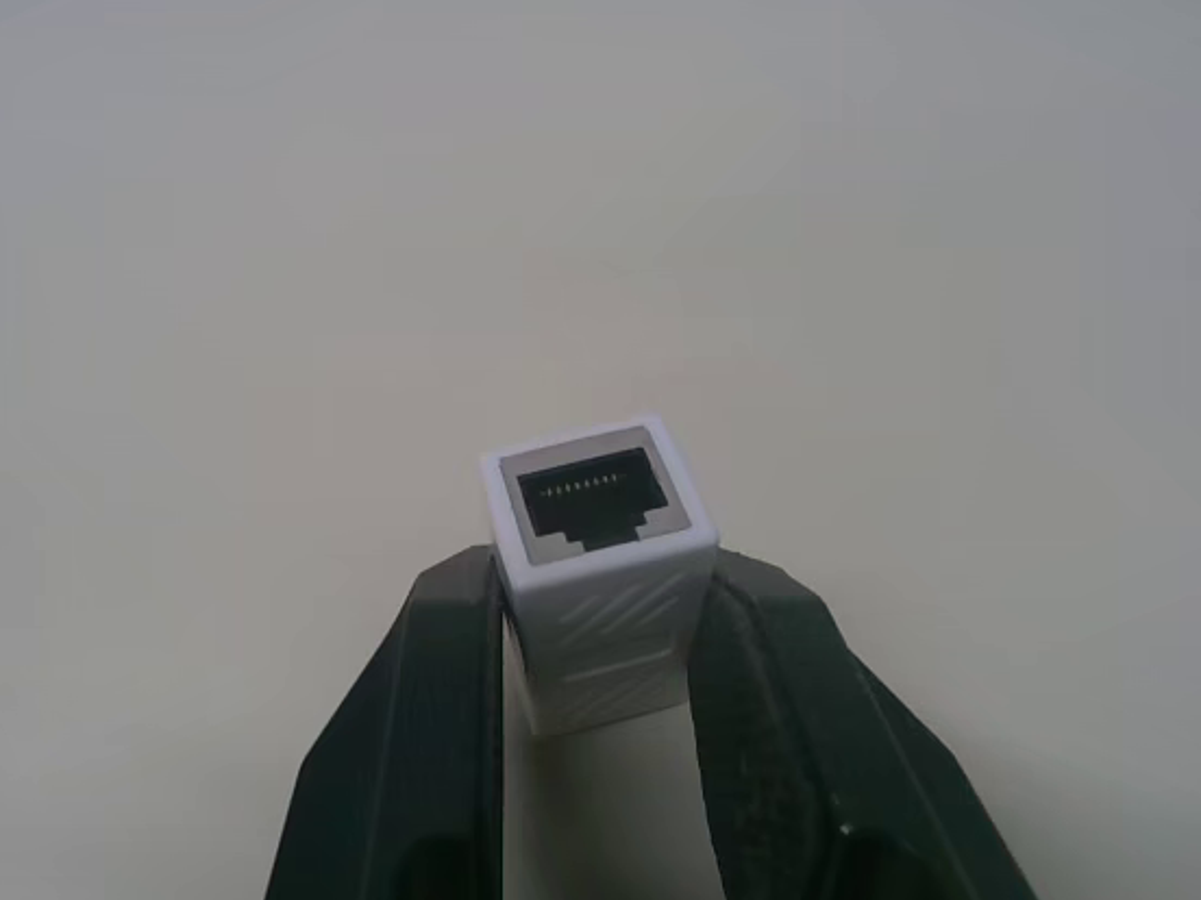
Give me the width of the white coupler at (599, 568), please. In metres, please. 0.021 metres
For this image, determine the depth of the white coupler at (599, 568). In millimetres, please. 84 millimetres
